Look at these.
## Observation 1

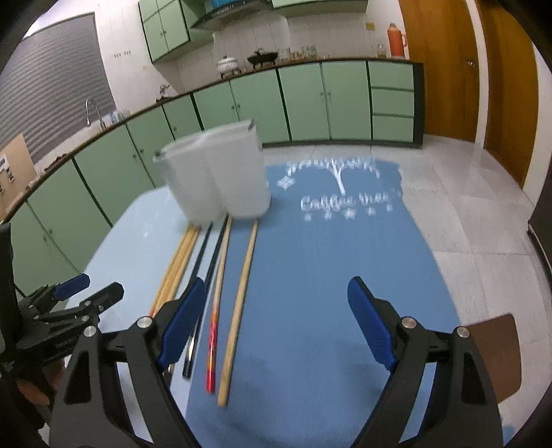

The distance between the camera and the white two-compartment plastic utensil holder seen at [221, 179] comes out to 26.7cm.
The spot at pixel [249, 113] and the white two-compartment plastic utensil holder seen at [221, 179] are 178.7cm apart.
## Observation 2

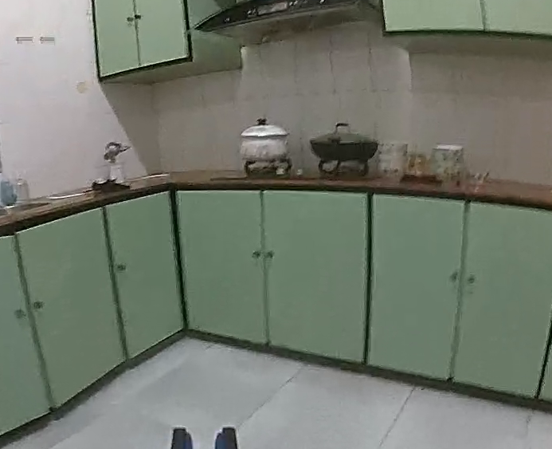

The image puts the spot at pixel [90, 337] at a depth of 179.9cm.
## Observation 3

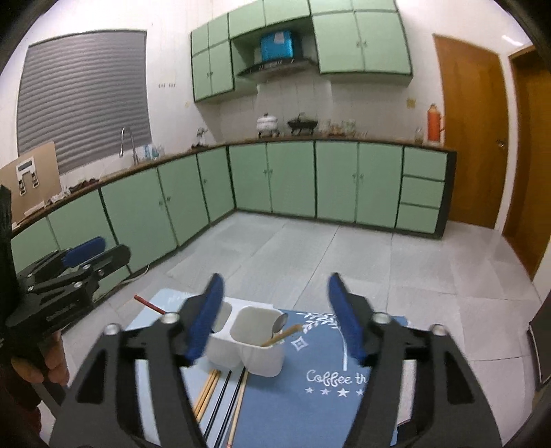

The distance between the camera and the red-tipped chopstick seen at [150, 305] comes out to 22.8cm.
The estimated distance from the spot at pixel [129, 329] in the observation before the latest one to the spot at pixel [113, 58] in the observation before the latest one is 142.4cm.
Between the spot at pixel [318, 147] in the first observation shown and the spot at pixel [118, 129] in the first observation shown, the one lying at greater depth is the spot at pixel [318, 147] in the first observation shown.
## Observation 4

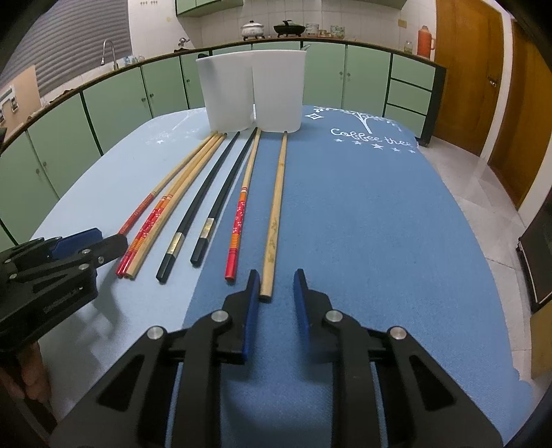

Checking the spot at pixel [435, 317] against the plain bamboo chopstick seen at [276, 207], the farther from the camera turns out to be the plain bamboo chopstick seen at [276, 207].
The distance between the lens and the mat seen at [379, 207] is 17.1cm.
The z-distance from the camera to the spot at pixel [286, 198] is 18.0cm.
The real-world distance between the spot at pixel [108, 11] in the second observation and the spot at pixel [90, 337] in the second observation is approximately 171.4cm.
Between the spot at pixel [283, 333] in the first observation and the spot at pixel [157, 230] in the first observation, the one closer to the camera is the spot at pixel [283, 333] in the first observation.
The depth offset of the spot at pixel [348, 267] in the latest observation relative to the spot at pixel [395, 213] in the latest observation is -3.5cm.
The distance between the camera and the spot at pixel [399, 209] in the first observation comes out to 25.5cm.
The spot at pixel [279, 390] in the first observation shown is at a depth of 12.9cm.
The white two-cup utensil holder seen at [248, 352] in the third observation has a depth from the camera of 25.5cm.
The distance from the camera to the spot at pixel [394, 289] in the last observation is 11.8cm.
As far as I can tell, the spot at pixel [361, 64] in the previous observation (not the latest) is 121.8cm from the camera.
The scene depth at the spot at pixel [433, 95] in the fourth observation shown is 108.4cm.
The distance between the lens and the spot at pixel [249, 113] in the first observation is 175.2cm.
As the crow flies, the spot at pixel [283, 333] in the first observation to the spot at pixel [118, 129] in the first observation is 166.6cm.
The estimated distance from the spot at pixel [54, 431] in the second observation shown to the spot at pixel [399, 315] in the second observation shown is 138.2cm.
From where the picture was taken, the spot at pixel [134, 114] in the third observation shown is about 151.5cm away.
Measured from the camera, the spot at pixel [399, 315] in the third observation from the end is 182.7cm away.
